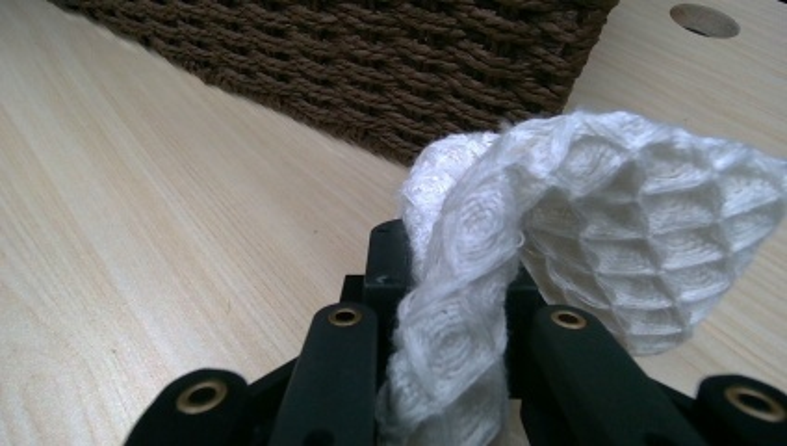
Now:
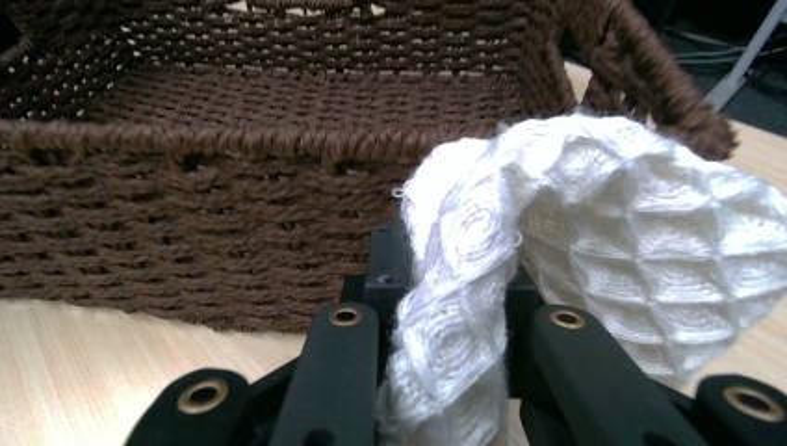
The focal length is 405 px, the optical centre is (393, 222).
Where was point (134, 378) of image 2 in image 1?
[225, 153]
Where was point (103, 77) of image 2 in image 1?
out of view
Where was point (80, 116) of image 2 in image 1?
out of view
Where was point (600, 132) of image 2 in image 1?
moved
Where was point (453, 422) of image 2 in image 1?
moved
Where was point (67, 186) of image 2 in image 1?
out of view
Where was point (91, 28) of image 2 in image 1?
out of view
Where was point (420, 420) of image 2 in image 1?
moved
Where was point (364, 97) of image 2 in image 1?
out of view
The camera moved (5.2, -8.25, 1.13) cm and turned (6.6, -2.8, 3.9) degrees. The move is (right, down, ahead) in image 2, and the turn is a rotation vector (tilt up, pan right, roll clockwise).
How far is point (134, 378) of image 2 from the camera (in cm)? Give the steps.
Match in image 1: (225, 153)
Lens distortion: small
Corrected for the turn = (225, 153) rotated by (-6.6, 2.8, -3.9) degrees = (247, 212)
Shift in y = 212 − 378 = -166 px
Pixels from centre = 212 − 222 = -10 px
Depth = (focal length × move down − pixels from centre × move ahead) / shift = (405 × (-8.25) − (-10) × 1.13) / (-166) = (-3341.25 − (-11.3)) / (-166) = -3329.95 / (-166) = 20.1 cm
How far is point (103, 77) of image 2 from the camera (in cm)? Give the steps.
Match in image 1: out of view, so can't triangulate
Depth by eye ≈ 35.5 cm
